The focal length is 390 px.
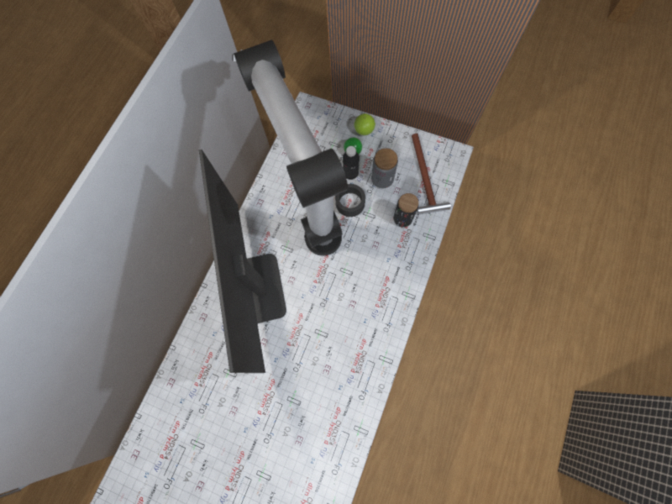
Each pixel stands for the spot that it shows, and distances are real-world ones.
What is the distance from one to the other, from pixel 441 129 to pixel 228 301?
1427mm

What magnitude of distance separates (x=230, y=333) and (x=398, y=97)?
1.391 m

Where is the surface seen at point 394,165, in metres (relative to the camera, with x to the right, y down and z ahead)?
(0.185, -0.276, 1.249)

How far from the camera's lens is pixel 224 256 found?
0.949m

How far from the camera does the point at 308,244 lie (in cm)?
128.9

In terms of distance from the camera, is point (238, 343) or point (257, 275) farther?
point (257, 275)

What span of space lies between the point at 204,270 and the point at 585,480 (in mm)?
1768

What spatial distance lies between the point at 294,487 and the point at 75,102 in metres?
2.397

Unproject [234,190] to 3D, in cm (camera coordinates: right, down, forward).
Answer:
(-47.7, -29.1, 185.2)

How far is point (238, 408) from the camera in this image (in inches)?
46.39

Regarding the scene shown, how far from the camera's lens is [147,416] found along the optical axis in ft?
3.871

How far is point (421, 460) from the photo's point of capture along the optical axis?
5.521 ft

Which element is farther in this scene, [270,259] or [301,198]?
[270,259]

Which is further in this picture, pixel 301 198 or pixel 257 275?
pixel 257 275

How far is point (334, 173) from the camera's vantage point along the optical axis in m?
0.797

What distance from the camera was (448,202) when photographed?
4.362 ft

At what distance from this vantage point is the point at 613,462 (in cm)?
136.0
